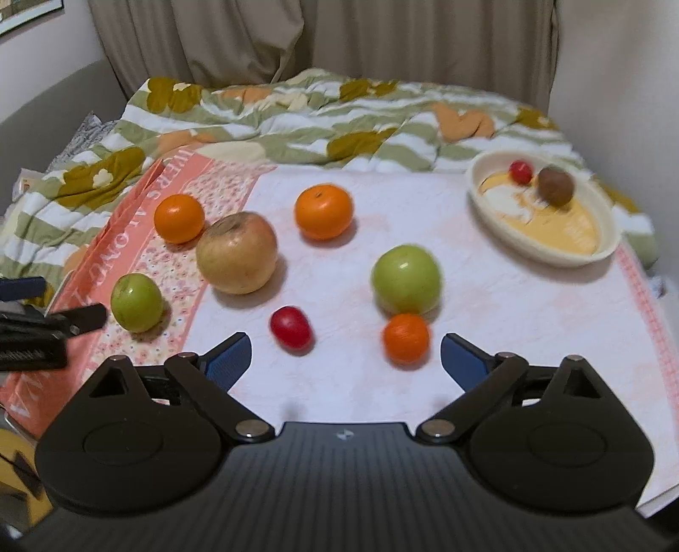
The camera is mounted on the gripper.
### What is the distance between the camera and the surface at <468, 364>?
The depth is 4.2in.

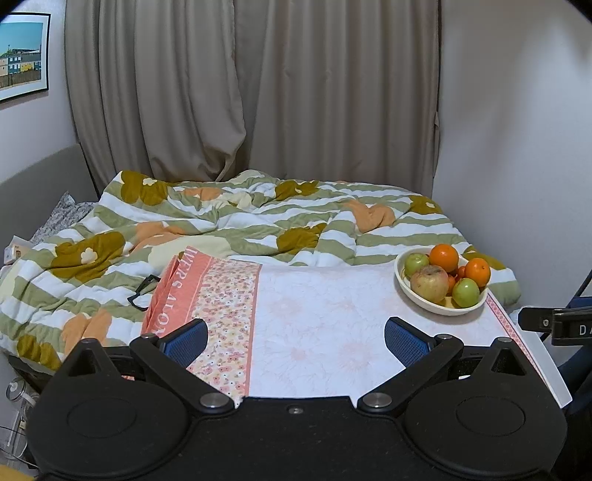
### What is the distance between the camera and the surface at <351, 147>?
The depth is 58.7in.

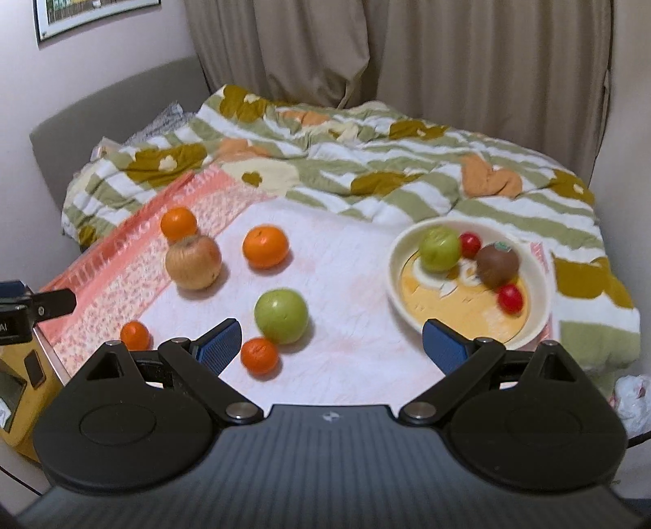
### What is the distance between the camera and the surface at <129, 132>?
The depth is 45.8in.

